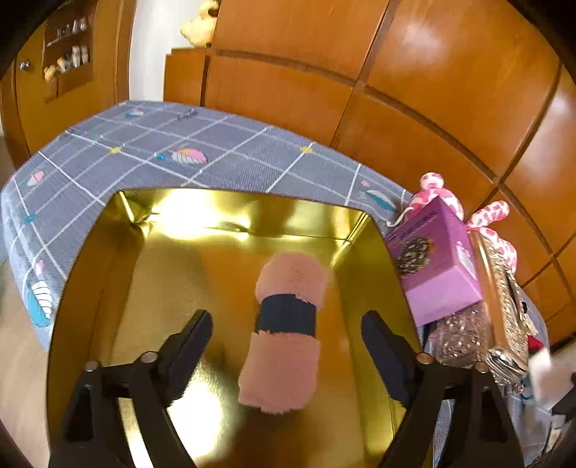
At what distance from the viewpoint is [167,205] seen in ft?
0.67

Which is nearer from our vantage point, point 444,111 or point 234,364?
point 234,364

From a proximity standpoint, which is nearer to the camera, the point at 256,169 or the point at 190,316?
the point at 190,316

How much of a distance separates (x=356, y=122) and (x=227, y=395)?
501 mm

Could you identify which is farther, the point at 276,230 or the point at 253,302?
the point at 276,230

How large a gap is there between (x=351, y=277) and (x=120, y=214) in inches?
10.21

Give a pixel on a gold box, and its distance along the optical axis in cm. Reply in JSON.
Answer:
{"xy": [371, 259], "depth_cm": 22.1}

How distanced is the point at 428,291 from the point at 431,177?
0.553 feet

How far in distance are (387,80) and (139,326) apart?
539 mm

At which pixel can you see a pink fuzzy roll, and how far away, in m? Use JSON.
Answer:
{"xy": [284, 335], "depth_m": 0.140}

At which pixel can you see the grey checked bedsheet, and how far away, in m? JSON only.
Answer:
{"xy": [151, 151], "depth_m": 0.304}

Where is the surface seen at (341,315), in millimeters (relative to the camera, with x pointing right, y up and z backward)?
(54, -63, -205)

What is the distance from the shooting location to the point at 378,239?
211 millimetres

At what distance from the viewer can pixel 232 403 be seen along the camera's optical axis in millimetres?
136

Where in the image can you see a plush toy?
(443, 194)

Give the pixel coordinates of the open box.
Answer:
(90, 270)

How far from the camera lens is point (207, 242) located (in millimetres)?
220

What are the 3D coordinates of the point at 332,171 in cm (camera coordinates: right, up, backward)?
(8.2, 14.1, -36.8)

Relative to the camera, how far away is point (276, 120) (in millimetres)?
464

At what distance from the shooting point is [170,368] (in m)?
0.07

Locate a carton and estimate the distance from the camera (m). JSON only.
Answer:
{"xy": [437, 263], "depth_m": 0.156}

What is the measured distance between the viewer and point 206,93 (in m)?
0.47

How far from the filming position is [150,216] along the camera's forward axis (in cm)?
21.2
